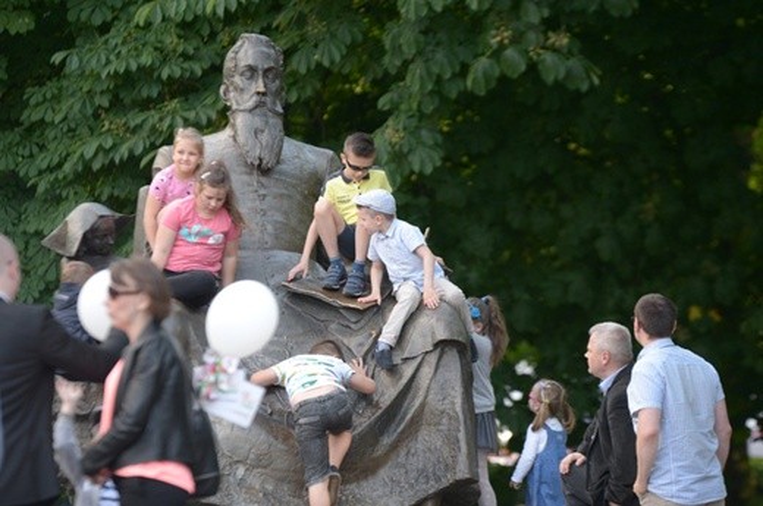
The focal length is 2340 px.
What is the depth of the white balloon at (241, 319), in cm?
915.6
